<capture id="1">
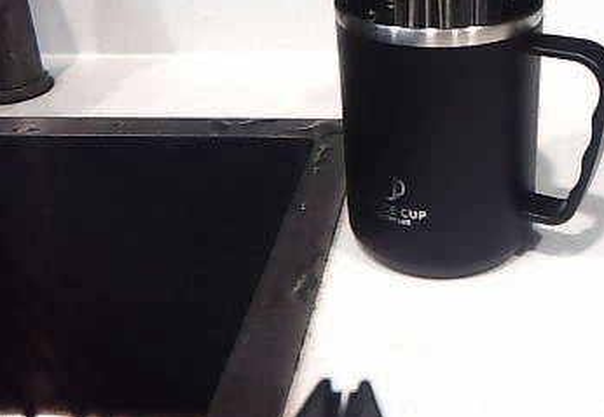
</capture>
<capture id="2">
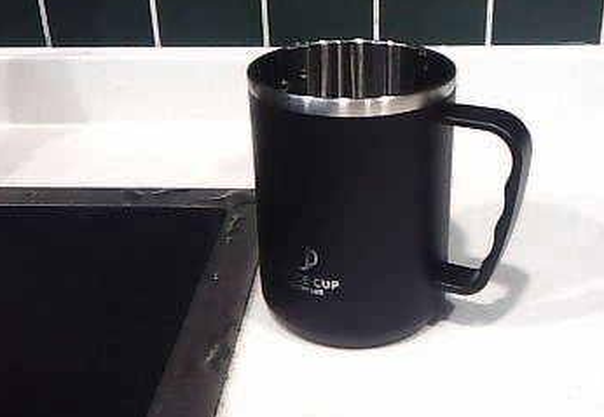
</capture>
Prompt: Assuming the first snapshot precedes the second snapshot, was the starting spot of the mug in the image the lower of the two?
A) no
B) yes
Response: A

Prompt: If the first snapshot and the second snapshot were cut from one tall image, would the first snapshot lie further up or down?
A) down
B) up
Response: A

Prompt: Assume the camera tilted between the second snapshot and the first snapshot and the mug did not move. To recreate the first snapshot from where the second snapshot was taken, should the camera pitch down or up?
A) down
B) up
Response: A

